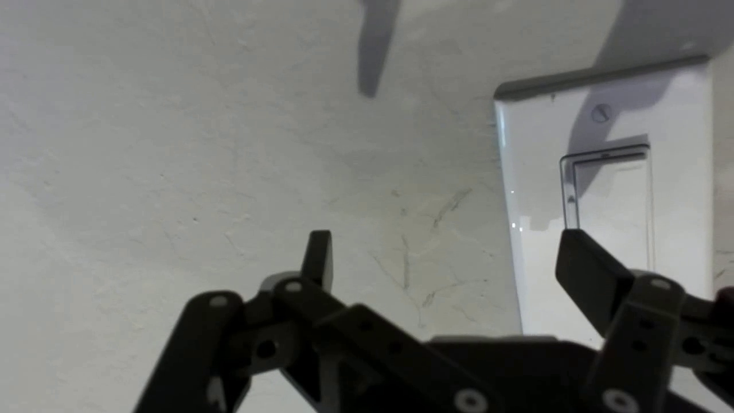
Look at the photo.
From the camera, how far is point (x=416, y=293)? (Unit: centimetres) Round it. 22
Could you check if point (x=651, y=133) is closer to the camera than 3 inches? no
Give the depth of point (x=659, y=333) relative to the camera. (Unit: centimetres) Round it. 9
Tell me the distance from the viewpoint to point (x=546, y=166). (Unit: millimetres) 180
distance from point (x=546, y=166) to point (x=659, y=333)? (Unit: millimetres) 102
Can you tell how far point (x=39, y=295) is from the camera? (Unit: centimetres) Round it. 27
